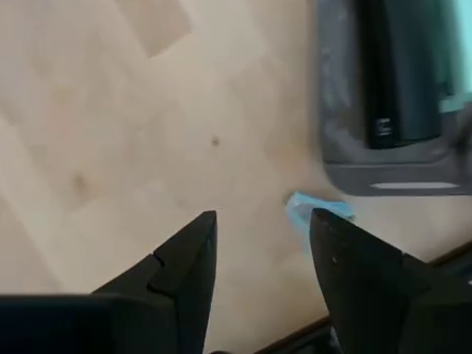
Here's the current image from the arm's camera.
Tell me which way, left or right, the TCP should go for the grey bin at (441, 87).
It's right for the grey bin at (441, 87).
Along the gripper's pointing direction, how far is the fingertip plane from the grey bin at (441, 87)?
Around 147 millimetres to go.
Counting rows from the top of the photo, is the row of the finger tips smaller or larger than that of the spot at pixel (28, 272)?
The row number is smaller for the finger tips.
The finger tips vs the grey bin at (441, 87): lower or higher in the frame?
In the frame, the finger tips appear lower than the grey bin at (441, 87).
